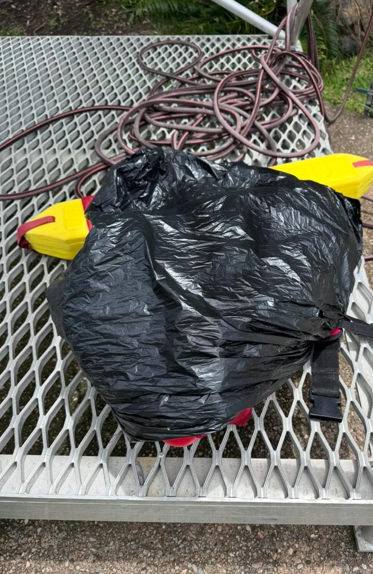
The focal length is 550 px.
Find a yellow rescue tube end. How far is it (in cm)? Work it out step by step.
Position in the image: (57, 229)
Opposite edges: (21, 247), (92, 198)
Apparent span = sqrt((92 - 21)**2 + (247 - 198)**2) = 86 px
Physical span ~ 20.7 cm
Distance from the camera = focal length * physical span / apparent span = 550 * 20.7 / 86 = 132.4 cm
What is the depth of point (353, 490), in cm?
101.4
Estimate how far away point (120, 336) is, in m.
0.98
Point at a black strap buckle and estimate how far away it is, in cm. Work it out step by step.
Position in the image: (325, 380)
Opposite edges: (325, 419), (326, 338)
Apparent span = sqrt((326 - 325)**2 + (419 - 338)**2) = 81 px
Physical span ~ 16.4 cm
Distance from the camera = focal length * physical span / apparent span = 550 * 16.4 / 81 = 111.4 cm
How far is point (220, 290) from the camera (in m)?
1.00
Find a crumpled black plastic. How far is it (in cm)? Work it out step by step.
Position in the image: (203, 289)
Opposite edges: (86, 371), (341, 194)
Apparent span = sqrt((341 - 86)**2 + (371 - 194)**2) = 310 px
Physical span ~ 57.6 cm
Distance from the camera = focal length * physical span / apparent span = 550 * 57.6 / 310 = 102.2 cm
